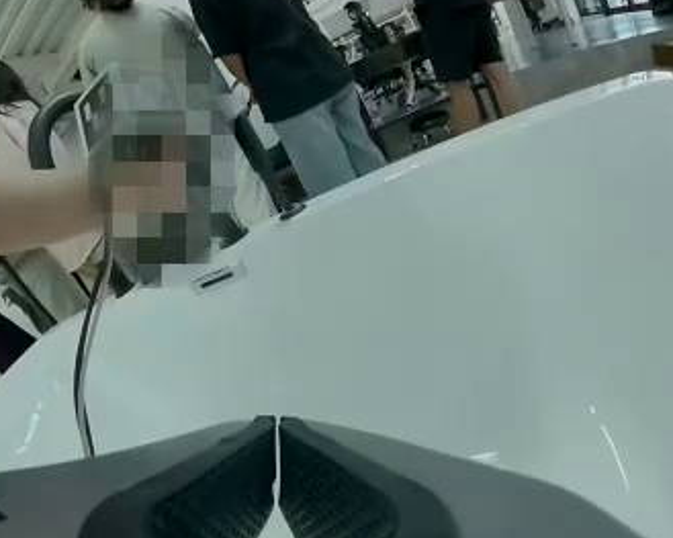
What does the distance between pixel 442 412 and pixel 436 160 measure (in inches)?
15.06

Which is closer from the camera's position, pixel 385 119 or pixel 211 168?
pixel 211 168

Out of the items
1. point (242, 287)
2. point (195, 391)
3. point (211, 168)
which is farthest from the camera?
point (195, 391)

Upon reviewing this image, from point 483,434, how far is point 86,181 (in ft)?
2.090

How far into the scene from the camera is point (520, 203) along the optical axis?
1.197 ft

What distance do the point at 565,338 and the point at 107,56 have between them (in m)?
1.281

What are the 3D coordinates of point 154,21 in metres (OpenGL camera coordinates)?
(-0.522, 0.769, -0.686)

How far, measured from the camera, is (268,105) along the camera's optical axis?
0.943 m

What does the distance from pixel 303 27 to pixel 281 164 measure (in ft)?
7.495

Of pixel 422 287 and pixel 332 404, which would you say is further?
pixel 332 404

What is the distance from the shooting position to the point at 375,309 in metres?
0.438

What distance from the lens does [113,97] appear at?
188 millimetres

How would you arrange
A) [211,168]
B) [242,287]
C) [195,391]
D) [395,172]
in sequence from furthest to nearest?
[195,391] → [242,287] → [395,172] → [211,168]

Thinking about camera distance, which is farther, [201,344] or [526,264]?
[201,344]

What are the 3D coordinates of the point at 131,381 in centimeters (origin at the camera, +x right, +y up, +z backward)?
(-45.1, -25.8, -57.4)

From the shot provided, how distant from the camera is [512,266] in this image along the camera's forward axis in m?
0.393

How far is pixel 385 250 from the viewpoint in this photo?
406mm

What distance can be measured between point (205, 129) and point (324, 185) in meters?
0.864

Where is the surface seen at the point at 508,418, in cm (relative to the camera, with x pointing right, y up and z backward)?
(28.8, -24.0, -46.2)

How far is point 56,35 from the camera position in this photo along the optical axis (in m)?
1.850

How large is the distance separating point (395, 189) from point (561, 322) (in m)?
0.307

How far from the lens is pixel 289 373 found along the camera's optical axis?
19.58 inches

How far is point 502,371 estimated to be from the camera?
0.444 m
